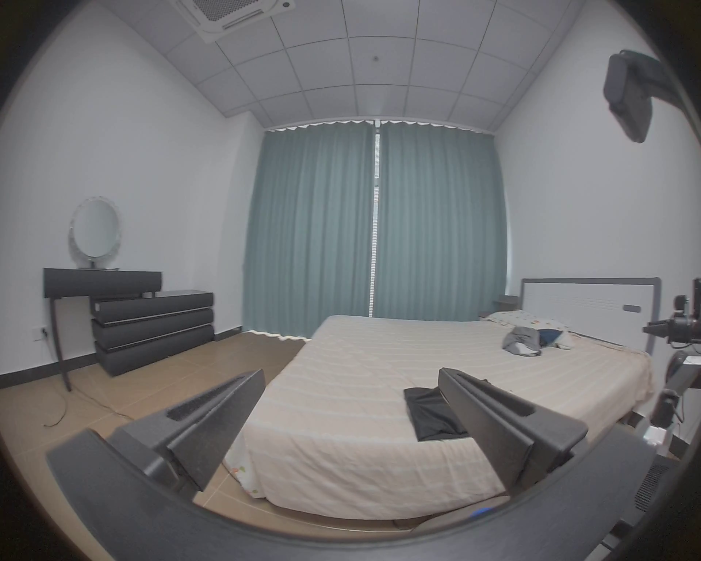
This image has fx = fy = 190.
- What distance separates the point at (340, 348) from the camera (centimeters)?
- Maybe 91.3 centimeters.
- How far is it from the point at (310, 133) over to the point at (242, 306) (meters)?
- Close to 2.502 meters.
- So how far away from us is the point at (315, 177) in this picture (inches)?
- Maybe 84.7 inches.
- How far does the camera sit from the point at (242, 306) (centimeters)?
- It's 227.7 centimeters away.
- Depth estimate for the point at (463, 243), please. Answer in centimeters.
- About 198.2 centimeters.
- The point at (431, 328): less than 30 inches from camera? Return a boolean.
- False
